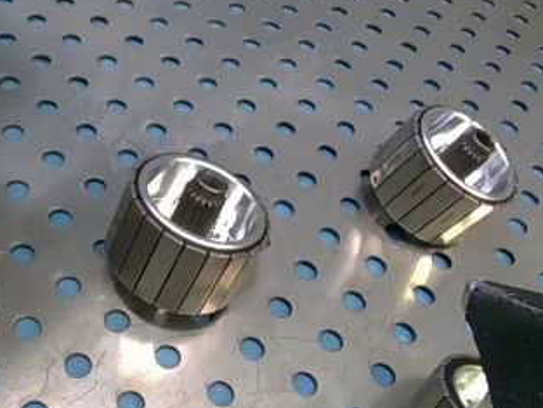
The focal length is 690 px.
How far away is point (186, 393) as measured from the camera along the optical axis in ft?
0.524

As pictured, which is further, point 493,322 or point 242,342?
point 242,342

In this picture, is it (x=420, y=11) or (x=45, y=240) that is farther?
(x=420, y=11)

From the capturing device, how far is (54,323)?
0.159m

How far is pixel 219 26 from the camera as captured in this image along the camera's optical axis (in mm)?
254

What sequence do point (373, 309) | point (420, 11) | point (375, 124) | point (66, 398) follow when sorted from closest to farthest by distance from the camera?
point (66, 398)
point (373, 309)
point (375, 124)
point (420, 11)

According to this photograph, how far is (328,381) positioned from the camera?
17.5 cm

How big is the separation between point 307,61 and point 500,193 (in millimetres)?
87

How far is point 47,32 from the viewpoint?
8.77 inches

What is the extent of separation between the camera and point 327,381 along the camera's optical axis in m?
0.174

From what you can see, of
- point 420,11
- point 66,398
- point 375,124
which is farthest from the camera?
point 420,11

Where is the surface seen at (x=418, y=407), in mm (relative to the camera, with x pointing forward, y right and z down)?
(157, 32, 45)

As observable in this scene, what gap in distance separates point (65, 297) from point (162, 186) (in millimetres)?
37

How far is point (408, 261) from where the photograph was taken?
0.684 ft

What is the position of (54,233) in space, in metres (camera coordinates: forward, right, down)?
(0.175, -0.057, 0.008)

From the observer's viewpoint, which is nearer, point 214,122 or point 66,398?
point 66,398

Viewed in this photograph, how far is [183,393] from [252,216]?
0.045 meters

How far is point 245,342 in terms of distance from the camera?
0.570 ft

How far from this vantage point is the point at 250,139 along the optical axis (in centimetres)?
22.0

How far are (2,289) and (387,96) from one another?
0.504ft

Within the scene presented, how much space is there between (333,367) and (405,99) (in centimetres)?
11.5

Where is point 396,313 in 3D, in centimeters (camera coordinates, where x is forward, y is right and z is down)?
(19.5, 3.3, 3.0)

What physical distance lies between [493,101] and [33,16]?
0.169 meters
